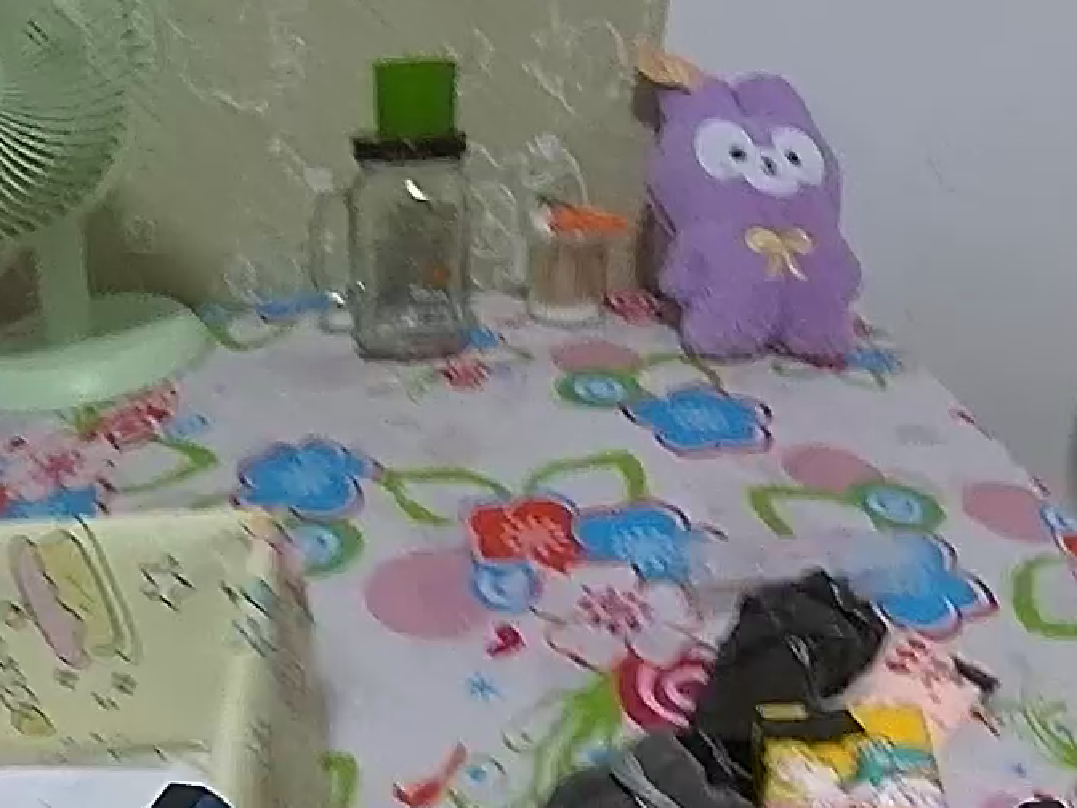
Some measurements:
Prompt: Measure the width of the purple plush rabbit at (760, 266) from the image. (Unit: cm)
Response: Around 12 centimeters, I'd say.

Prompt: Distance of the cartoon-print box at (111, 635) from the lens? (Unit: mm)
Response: The depth is 266 millimeters.

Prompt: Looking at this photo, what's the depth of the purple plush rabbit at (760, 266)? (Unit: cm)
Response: Around 62 centimeters.

